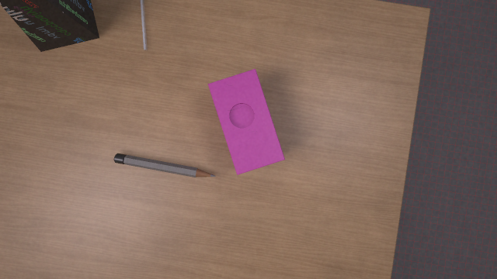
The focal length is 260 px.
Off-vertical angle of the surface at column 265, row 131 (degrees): 90°
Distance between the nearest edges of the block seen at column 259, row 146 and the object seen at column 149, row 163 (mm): 26 millimetres
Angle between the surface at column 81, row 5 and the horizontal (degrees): 90°
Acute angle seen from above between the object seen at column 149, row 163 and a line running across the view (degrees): 10°
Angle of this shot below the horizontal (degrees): 89°
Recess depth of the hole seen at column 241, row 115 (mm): 3 millimetres
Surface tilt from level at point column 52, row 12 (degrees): 90°
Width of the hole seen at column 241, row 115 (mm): 23 millimetres
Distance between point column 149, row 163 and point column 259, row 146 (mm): 125 millimetres
